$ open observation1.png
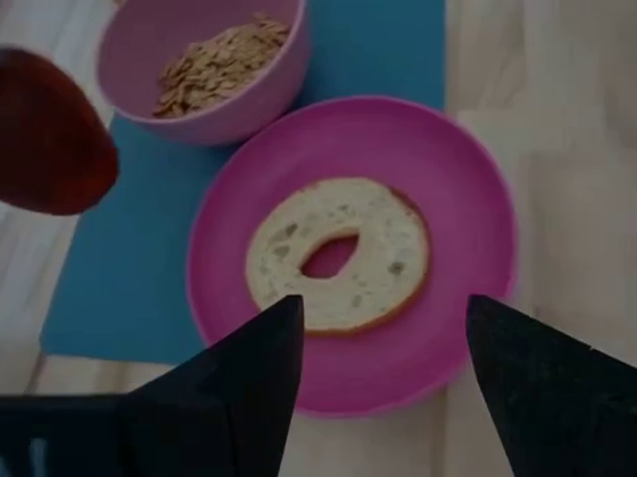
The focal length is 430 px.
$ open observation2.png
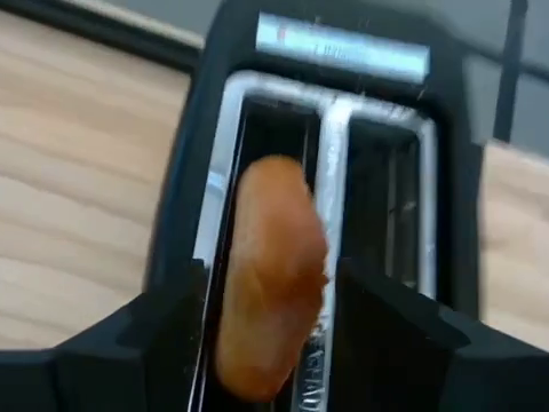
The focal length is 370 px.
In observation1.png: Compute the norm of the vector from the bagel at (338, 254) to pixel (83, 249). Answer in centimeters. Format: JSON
{"value_cm": 21.1}
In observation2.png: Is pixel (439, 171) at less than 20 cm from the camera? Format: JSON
{"value": true}
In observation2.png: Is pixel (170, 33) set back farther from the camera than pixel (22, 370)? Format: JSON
{"value": true}
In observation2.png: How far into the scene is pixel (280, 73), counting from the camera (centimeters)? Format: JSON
{"value_cm": 15.3}
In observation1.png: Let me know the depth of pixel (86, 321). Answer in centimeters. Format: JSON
{"value_cm": 31.8}
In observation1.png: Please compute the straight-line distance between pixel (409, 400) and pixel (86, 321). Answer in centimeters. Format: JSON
{"value_cm": 23.7}
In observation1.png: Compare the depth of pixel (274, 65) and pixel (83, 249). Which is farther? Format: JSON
{"value": "pixel (83, 249)"}
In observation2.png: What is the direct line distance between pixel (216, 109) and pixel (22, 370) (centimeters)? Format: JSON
{"value_cm": 12.2}
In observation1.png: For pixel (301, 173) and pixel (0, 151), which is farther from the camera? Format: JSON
{"value": "pixel (301, 173)"}
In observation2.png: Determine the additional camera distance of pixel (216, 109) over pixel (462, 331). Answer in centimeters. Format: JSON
{"value_cm": 7.6}
